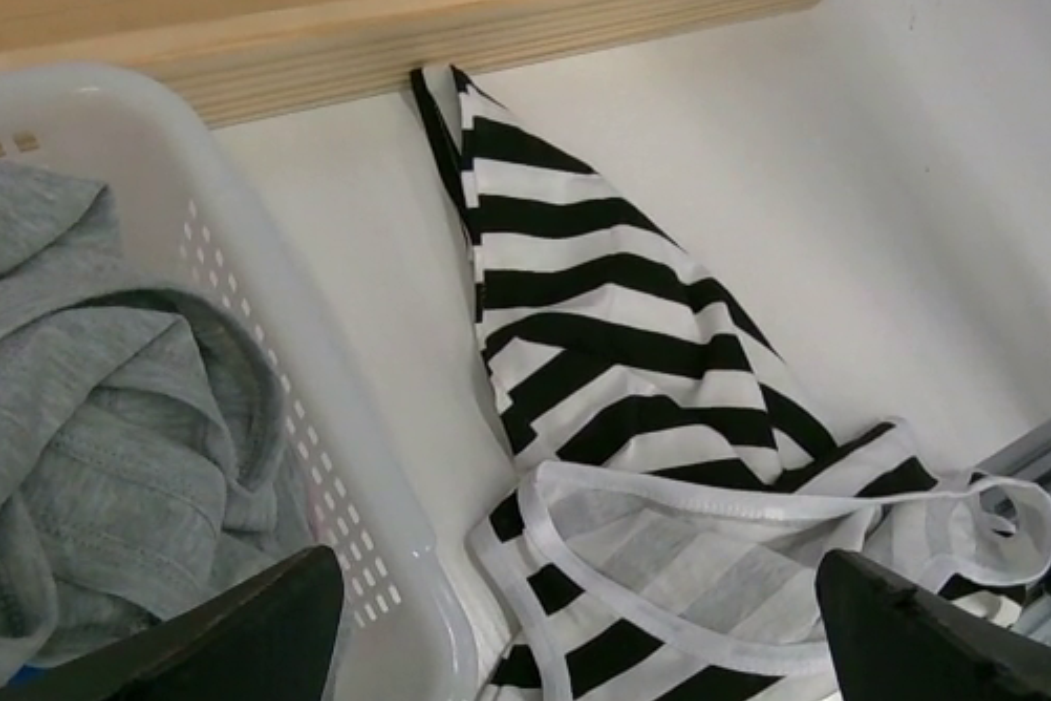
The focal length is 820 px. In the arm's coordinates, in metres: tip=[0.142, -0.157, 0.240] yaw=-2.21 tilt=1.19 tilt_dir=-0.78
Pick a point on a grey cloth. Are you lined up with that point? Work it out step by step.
Grey cloth: at (112, 479)
Spot straight below the gripper: (457, 633)
Offset right in the image ≈ -0.099 m
Offset up in the image ≈ 0.032 m
Image right, in the arm's axes = (cos(yaw), sin(yaw)) = (cos(-2.21), sin(-2.21)) = (-0.597, -0.803)
Image up, in the arm's axes = (-sin(yaw), cos(yaw)) = (0.803, -0.597)
Move = offset right × image right + offset up × image up = -0.099 × (-0.597, -0.803) + 0.032 × (0.803, -0.597) = (0.085, 0.060) m
Target = tip + move = (0.142, -0.157) + (0.085, 0.060) = (0.227, -0.097) m
Distance to move = √(0.085² + 0.060²) = 0.104 m
Lined up (within 0.02 m)? 0.104 ≥ 0.02, so no
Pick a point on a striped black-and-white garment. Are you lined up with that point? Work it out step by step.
Striped black-and-white garment: at (680, 504)
Spot straight below the gripper: (457, 633)
Offset right in the image ≈ 0.105 m
Offset up in the image ≈ 0.065 m
Image right, in the arm's axes = (cos(yaw), sin(yaw)) = (cos(-2.21), sin(-2.21)) = (-0.597, -0.803)
Image up, in the arm's axes = (-sin(yaw), cos(yaw)) = (0.803, -0.597)
Move = offset right × image right + offset up × image up = 0.105 × (-0.597, -0.803) + 0.065 × (0.803, -0.597) = (-0.010, -0.123) m
Target = tip + move = (0.142, -0.157) + (-0.010, -0.123) = (0.132, -0.280) m
Distance to move = √((-0.010)² + (-0.123)²) = 0.123 m
Lined up (within 0.02 m)? 0.123 ≥ 0.02, so no
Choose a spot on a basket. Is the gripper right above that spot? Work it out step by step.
Basket: at (101, 122)
Spot straight below the gripper: (457, 633)
Offset right in the image ≈ -0.129 m
Offset up in the image ≈ 0.164 m
Image right, in the arm's axes = (cos(yaw), sin(yaw)) = (cos(-2.21), sin(-2.21)) = (-0.597, -0.803)
Image up, in the arm's axes = (-sin(yaw), cos(yaw)) = (0.803, -0.597)
Move = offset right × image right + offset up × image up = -0.129 × (-0.597, -0.803) + 0.164 × (0.803, -0.597) = (0.209, 0.006) m
Target = tip + move = (0.142, -0.157) + (0.209, 0.006) = (0.351, -0.151) m
Distance to move = √(0.209² + 0.006²) = 0.209 m
Lined up (within 0.02 m)? 0.209 ≥ 0.02, so no
